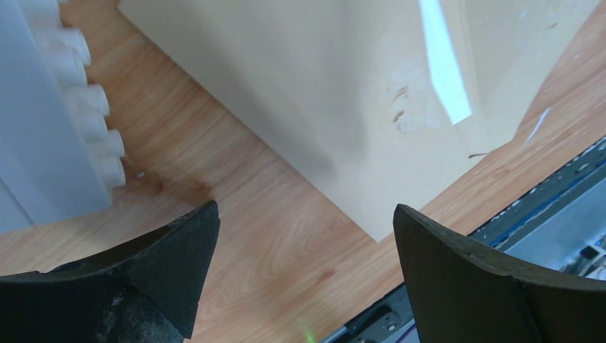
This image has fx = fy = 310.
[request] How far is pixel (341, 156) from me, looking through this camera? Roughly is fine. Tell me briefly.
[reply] Close to 17 centimeters.
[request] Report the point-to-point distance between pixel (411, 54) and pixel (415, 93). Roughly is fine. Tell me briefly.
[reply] Looks like 2 centimeters.
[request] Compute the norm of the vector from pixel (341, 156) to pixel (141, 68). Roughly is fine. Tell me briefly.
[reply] That's roughly 10 centimeters.
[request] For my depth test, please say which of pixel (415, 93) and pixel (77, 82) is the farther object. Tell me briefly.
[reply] Pixel (415, 93), I'd say.
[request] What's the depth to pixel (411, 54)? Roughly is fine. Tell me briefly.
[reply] I'd say 15 centimeters.
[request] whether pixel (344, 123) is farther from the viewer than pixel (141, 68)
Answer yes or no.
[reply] yes
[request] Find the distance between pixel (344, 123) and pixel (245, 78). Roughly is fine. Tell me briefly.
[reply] Just about 6 centimeters.
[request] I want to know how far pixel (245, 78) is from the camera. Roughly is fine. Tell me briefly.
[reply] Maybe 12 centimeters.
